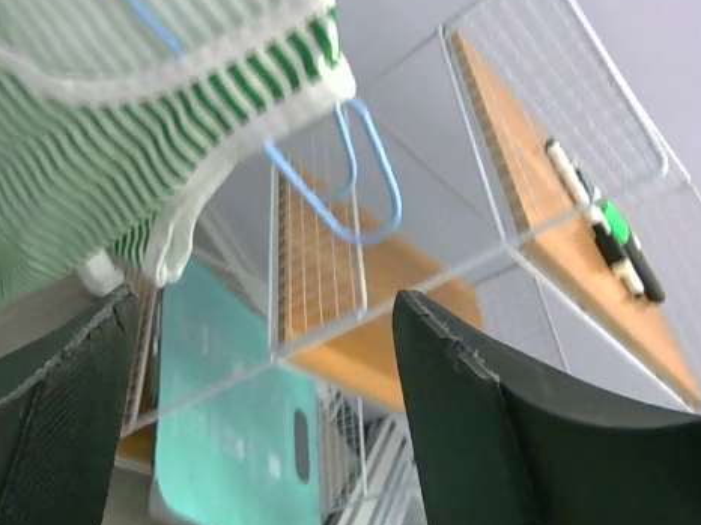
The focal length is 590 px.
How much more must the gripper move forward for its fingers to be level with the striped cloth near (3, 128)?
Answer:
approx. 0.155 m
Looking at the image, how far left or right of the fingertips is the striped cloth?
Answer:
0.143 m left
